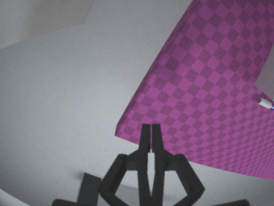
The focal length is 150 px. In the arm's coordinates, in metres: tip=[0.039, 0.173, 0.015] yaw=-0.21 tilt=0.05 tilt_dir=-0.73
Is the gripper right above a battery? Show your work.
Battery: pixel (265, 103)
Where the gripper would land: (149, 107)
Error right in the image ≈ 0.172 m
Error up in the image ≈ 0.007 m
Image right, in the arm's axes = (cos(yaw), sin(yaw)) = (cos(-0.21), sin(-0.21)) = (0.978, -0.208)
Image up, in the arm's axes = (-sin(yaw), cos(yaw)) = (0.208, 0.978)
Move = error right · image right + error up · image up = 0.172 · (0.978, -0.208) + 0.007 · (0.208, 0.978) = (0.170, -0.029) m
Target = tip + move = (0.039, 0.173) + (0.170, -0.029) = (0.209, 0.144) m
Length of the move = √(0.170² + (-0.029)²) = 0.172 m
Lined up (within 0.02 m)? 0.172 ≥ 0.02, so no
